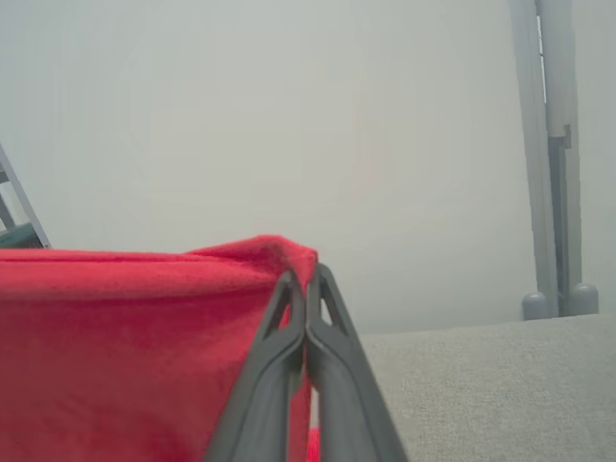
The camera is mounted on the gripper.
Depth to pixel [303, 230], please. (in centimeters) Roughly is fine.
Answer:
approximately 68 cm
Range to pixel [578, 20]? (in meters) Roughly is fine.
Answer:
approximately 0.50 m
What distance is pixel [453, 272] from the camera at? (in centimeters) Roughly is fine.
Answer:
approximately 65 cm
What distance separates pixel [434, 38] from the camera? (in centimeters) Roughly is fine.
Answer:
approximately 55 cm
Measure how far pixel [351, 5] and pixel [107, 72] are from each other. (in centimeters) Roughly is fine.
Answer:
approximately 43 cm
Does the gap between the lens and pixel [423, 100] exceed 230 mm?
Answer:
yes
